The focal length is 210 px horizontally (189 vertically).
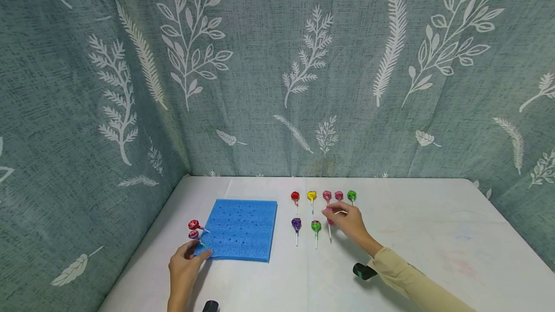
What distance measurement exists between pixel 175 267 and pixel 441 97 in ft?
2.627

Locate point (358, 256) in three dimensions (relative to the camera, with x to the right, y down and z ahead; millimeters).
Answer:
(195, 270, 503)

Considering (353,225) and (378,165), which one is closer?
(353,225)

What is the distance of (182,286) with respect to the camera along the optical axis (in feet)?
1.431

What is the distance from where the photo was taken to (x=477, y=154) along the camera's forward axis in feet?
2.068

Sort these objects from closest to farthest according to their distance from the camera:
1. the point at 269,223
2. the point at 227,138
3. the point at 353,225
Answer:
the point at 353,225, the point at 269,223, the point at 227,138

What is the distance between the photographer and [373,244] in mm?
444

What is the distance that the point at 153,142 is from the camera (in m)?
0.612

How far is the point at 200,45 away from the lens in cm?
53.5

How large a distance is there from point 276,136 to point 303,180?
0.610ft

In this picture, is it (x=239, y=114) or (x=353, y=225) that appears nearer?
(x=353, y=225)

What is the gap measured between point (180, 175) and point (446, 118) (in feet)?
2.879

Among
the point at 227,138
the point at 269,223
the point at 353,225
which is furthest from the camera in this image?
the point at 227,138

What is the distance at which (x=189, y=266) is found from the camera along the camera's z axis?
464 millimetres

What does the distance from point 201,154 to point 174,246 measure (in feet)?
1.038

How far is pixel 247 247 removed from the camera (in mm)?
533

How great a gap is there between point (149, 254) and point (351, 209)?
52.5cm

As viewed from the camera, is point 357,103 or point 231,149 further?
point 231,149

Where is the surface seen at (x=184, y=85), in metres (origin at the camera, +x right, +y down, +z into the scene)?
(-0.254, -0.215, 0.589)

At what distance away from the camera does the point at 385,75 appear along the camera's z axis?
53.4cm

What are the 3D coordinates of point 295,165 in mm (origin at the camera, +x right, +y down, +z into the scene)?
(63, 36, 721)

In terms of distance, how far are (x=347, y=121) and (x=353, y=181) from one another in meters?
0.223

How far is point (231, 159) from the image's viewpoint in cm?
74.1
